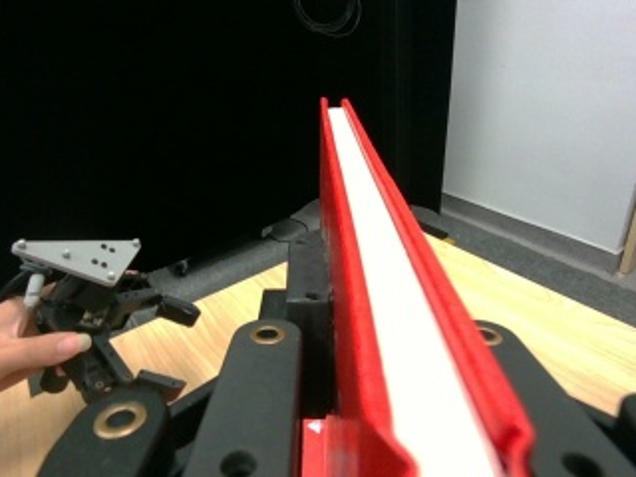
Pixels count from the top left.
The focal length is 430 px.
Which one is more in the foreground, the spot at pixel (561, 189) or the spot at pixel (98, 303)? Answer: The spot at pixel (98, 303)
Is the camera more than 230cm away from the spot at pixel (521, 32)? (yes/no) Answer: No
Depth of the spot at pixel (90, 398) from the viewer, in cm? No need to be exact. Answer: About 32cm
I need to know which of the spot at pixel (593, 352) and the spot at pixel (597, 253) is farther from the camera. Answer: The spot at pixel (597, 253)
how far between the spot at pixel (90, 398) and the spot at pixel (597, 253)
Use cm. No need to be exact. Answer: About 165cm
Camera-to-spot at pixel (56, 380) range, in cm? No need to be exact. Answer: About 38cm
